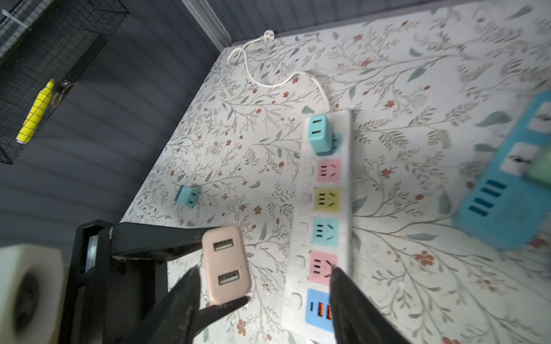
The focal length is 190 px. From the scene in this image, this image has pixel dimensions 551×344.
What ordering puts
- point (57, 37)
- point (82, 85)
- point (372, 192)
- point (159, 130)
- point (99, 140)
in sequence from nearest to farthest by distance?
1. point (372, 192)
2. point (57, 37)
3. point (82, 85)
4. point (99, 140)
5. point (159, 130)

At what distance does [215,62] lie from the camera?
711 millimetres

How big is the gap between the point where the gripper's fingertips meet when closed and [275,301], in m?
0.233

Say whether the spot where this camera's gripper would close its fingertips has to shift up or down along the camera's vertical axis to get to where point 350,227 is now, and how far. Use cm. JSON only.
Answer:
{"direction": "down", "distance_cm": 2.4}

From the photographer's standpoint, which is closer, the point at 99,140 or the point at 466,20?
the point at 466,20

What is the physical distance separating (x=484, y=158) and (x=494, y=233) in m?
0.094

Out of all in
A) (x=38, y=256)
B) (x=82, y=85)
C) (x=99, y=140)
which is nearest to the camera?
(x=38, y=256)

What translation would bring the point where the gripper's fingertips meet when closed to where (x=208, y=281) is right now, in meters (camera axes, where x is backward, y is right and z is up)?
(-0.018, -0.032, -0.012)

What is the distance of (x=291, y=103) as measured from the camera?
1.411ft

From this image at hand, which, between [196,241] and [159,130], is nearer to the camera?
[196,241]

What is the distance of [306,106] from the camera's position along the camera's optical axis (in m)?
0.403

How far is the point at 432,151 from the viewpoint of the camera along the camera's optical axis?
0.258m

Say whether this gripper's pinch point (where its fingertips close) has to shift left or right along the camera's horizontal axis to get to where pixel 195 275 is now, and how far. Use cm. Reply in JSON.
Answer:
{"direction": "left", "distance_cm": 3.0}

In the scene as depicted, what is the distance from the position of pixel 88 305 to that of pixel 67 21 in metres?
0.614

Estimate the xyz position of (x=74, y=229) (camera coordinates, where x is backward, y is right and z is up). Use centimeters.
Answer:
(-56.1, -55.5, -17.0)

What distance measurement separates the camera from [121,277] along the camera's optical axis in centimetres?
12.8

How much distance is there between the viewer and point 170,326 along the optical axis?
0.060 m

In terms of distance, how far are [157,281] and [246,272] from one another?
8.9cm

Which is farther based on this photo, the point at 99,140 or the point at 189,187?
the point at 99,140

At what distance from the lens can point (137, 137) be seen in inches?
24.45

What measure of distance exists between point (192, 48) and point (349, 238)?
743 millimetres

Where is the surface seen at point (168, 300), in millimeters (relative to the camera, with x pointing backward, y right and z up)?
(-70, -35, -45)

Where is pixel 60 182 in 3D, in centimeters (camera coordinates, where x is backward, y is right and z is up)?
(-51.5, -54.6, -3.7)

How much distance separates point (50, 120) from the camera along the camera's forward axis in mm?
475

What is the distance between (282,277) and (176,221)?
30.6cm

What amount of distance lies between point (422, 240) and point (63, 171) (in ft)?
2.563

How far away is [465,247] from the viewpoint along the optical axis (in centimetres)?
20.8
